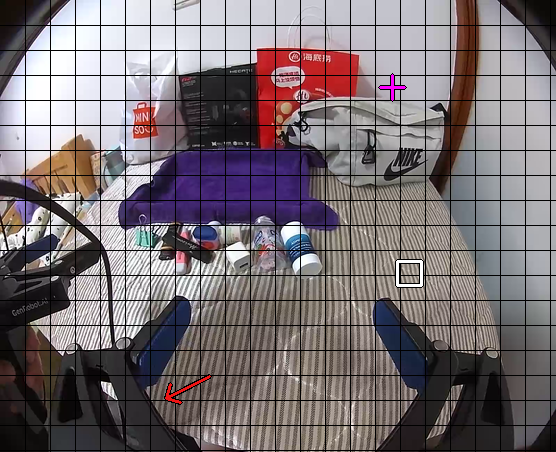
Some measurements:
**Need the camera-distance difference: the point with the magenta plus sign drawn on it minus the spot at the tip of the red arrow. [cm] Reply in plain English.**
The point with the magenta plus sign drawn on it is farther by 27.1 cm.

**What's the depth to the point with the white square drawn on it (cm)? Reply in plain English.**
I'd estimate 27.7 cm.

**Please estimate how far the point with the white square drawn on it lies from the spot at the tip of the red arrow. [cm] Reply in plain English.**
Looks like 36.3 cm.

